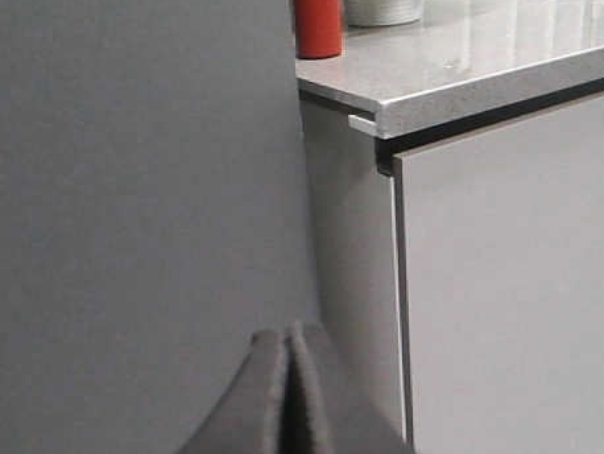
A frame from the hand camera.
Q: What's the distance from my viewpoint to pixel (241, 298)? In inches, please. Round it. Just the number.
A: 29
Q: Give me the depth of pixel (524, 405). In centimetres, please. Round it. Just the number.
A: 108
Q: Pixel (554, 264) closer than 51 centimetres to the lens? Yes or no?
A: no
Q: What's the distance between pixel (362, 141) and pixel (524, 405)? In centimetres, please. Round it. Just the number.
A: 56
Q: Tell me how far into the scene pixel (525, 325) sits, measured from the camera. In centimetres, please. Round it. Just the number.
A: 101
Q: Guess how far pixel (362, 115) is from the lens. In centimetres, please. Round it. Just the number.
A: 78
